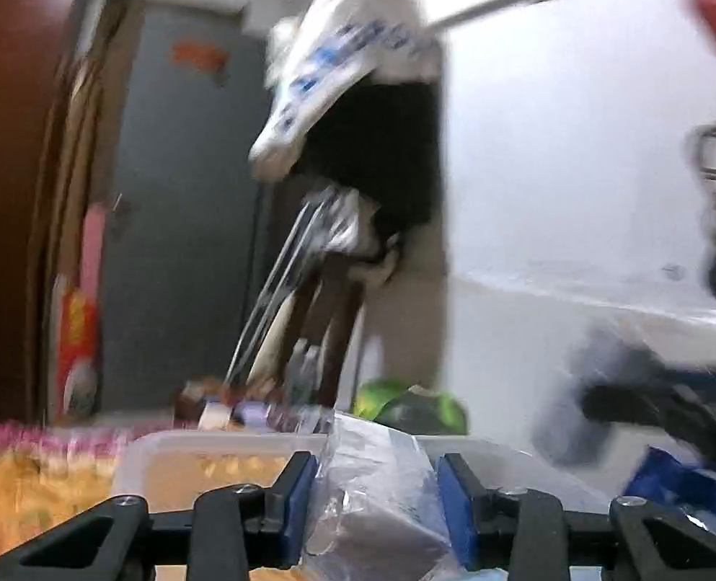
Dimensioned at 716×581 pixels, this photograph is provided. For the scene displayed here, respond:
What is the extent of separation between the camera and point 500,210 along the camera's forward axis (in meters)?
1.174

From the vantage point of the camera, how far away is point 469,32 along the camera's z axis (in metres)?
1.315

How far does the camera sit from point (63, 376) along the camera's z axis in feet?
7.009

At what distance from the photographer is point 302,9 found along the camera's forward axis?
246.7 cm

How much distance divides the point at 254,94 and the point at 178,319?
1201 millimetres

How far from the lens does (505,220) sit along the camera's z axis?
45.62 inches

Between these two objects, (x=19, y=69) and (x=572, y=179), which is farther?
(x=19, y=69)

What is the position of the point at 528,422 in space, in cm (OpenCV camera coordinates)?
(34.7, 26.5, 103.4)

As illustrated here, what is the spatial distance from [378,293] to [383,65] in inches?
25.93

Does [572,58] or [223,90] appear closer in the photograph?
[572,58]

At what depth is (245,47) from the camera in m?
2.520

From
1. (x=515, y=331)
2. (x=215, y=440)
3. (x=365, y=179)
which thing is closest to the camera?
(x=215, y=440)

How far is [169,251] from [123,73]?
3.059 feet

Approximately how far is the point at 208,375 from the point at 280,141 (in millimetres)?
1781

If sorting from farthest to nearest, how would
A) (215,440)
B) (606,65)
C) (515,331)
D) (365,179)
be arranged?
(365,179) > (515,331) > (606,65) > (215,440)

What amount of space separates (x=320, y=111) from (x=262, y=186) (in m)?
1.669

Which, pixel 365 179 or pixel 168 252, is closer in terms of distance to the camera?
pixel 365 179

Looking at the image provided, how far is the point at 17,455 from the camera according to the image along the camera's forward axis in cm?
88.3

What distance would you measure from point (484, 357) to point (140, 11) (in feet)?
7.847

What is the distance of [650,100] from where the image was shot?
0.838 metres

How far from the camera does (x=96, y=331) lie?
7.574ft

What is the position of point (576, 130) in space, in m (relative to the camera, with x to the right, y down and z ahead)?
(0.436, -0.333, 0.993)

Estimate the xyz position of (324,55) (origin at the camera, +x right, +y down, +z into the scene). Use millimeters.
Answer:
(-77, -530, 1129)
